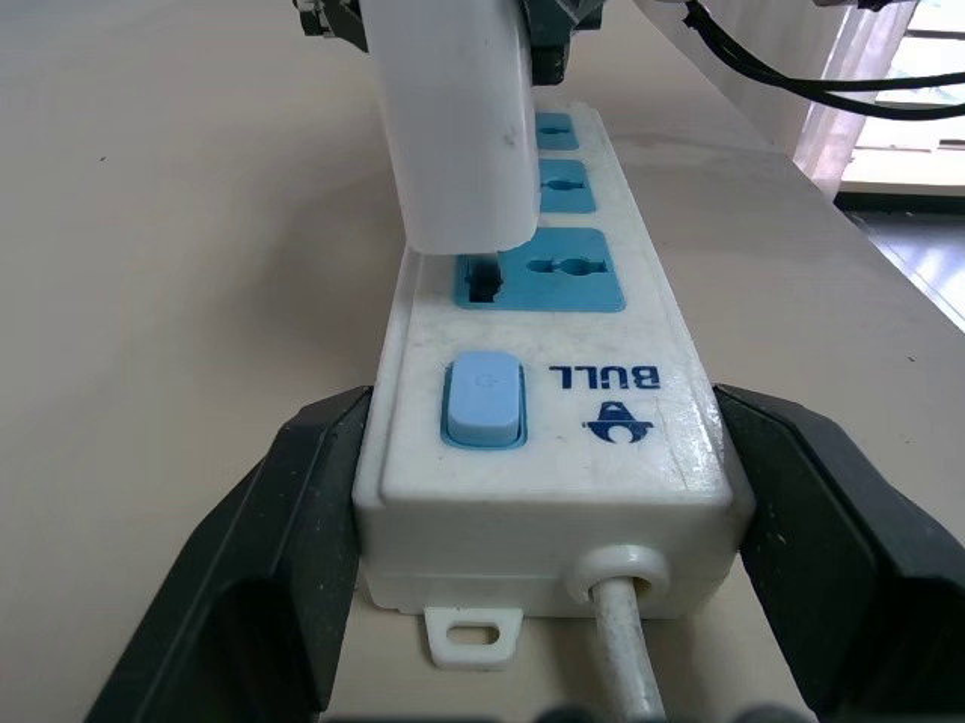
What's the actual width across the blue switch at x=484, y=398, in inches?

0.5 inches

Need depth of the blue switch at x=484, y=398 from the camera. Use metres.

0.090 metres

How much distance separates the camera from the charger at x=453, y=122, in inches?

3.3 inches

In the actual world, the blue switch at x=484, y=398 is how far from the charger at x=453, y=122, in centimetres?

4.0 centimetres

